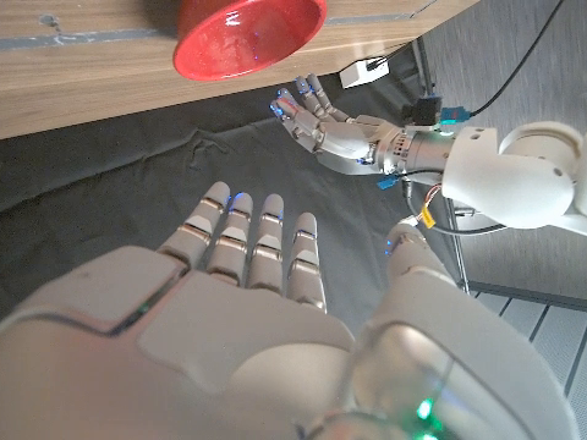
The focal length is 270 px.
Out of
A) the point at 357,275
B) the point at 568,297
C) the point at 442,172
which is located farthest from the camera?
the point at 568,297

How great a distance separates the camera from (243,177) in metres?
0.636

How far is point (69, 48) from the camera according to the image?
279mm

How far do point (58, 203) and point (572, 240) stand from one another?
7.526ft

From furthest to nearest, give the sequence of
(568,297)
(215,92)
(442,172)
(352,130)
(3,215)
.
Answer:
(568,297) > (215,92) > (3,215) > (352,130) > (442,172)

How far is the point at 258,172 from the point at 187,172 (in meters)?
0.163

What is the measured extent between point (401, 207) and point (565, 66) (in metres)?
1.298

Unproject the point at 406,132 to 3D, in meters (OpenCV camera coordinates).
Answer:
(0.136, -0.096, 0.332)

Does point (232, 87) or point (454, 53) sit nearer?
point (232, 87)

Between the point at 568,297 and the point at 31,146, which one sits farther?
the point at 568,297

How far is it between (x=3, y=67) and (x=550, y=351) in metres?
2.159

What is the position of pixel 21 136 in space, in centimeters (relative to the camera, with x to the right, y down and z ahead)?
(-44.0, -12.5, 43.9)

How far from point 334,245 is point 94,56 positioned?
2.039ft

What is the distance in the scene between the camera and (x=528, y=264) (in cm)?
176.4

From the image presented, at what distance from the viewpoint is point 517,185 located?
9.94 inches

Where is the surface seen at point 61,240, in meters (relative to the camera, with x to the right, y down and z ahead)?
(-0.401, 0.033, 0.464)

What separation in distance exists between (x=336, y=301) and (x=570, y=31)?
1714 millimetres

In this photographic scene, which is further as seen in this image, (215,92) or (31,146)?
(215,92)

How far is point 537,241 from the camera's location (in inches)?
66.42

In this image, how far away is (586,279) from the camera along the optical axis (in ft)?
5.225

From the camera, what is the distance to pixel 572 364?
1346 millimetres

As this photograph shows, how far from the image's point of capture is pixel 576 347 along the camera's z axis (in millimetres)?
1414

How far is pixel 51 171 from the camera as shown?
1.504ft
